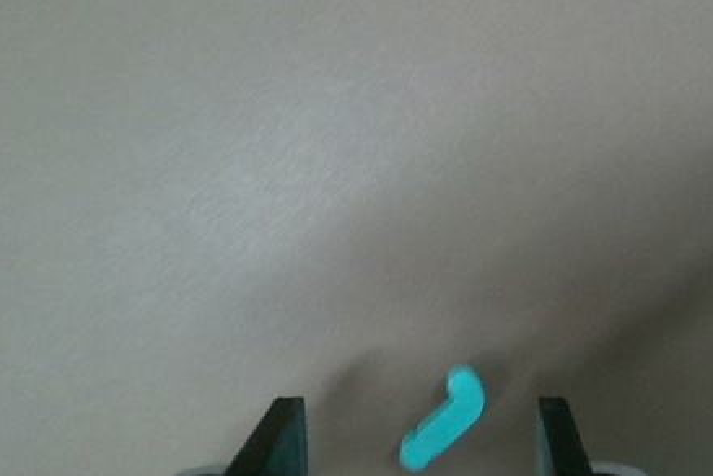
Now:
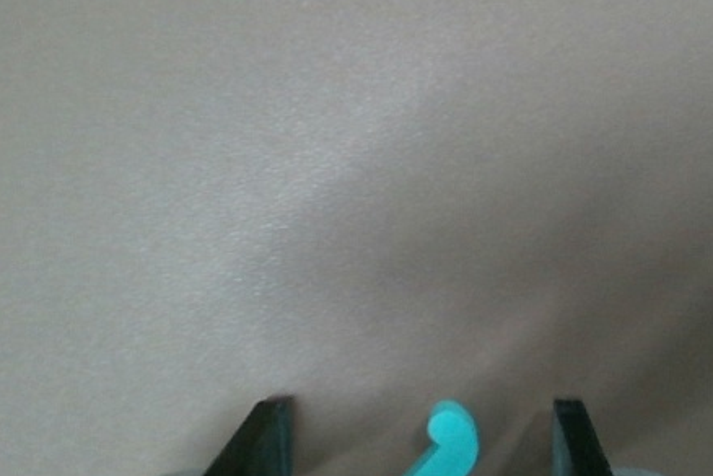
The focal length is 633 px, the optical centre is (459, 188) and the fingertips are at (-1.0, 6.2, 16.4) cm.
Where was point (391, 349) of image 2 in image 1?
[409, 324]
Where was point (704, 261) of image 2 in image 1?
[664, 279]
